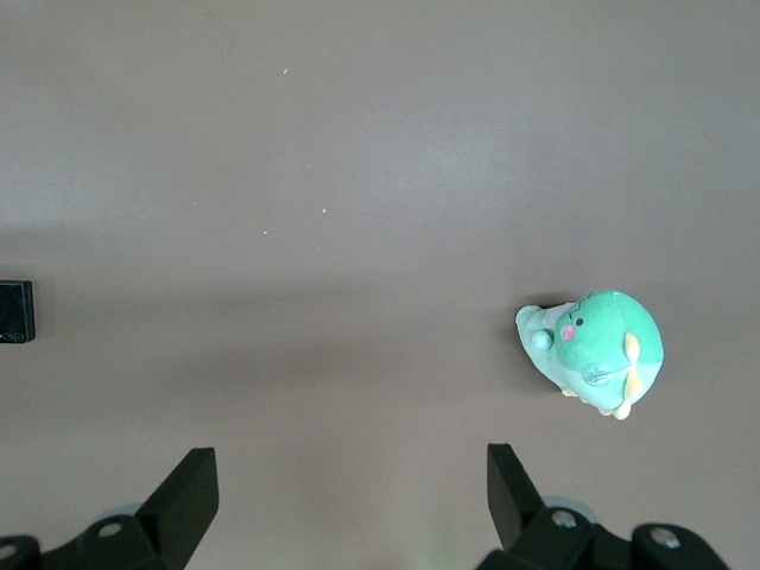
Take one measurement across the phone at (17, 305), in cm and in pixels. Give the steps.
True size ≈ 8.5 cm
Opposite edges: (17, 280), (17, 343)
Size in the image = 343 - 280 = 63 px
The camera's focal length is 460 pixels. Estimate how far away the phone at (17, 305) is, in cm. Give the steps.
Distance = focal length · true size / size in the image = 460 · 8.5 / 63 = 62.1 cm
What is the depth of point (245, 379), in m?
0.634
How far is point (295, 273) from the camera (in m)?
0.613
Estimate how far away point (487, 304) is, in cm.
62.2
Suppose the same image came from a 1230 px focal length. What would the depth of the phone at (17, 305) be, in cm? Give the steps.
Distance = focal length · true size / size in the image = 1230 · 8.5 / 63 = 166.0 cm
